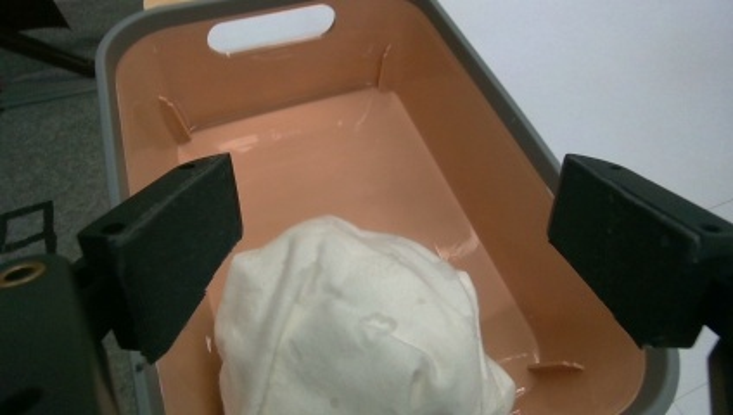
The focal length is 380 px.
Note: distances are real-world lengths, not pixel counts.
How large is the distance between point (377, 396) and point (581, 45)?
0.379m

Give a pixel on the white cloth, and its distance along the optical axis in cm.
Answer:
(355, 325), 13.7 cm

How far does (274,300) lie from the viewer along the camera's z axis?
0.505 feet

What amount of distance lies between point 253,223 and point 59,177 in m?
1.064

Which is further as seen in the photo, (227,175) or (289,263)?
(289,263)

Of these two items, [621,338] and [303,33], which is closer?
[621,338]

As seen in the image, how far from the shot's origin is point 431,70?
0.247 m

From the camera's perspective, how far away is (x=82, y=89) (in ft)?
3.712

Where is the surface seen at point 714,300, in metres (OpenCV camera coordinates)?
(0.058, 0.015, 0.061)

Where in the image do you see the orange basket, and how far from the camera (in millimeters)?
(450, 173), 263 millimeters

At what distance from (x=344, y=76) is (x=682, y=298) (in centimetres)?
26.4

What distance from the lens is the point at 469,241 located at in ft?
0.818

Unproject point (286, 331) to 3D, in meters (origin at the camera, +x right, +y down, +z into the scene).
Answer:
(-0.030, 0.048, 0.144)

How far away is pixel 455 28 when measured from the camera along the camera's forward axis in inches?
8.61

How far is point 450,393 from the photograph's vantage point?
0.130 metres

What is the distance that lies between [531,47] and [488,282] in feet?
0.793

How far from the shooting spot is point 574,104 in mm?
321

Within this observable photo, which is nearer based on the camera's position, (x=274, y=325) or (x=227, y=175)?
(x=227, y=175)

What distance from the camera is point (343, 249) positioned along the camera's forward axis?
0.165 meters
